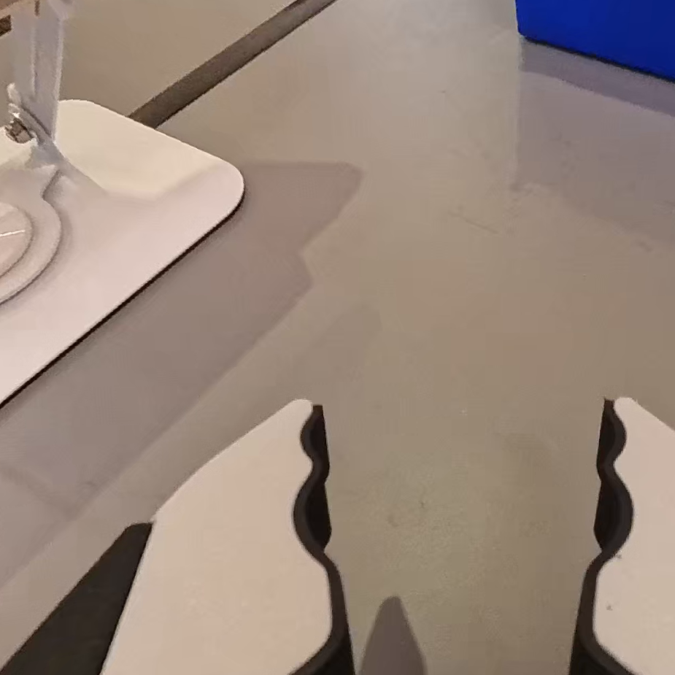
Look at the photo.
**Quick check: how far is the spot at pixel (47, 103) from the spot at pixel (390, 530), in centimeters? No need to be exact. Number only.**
26

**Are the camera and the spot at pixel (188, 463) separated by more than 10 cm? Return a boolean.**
true

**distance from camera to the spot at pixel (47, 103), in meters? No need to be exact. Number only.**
0.33

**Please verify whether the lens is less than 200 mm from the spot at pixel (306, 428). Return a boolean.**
true

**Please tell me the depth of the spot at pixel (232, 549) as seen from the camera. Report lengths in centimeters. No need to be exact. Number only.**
9

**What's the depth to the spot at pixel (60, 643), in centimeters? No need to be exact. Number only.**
7

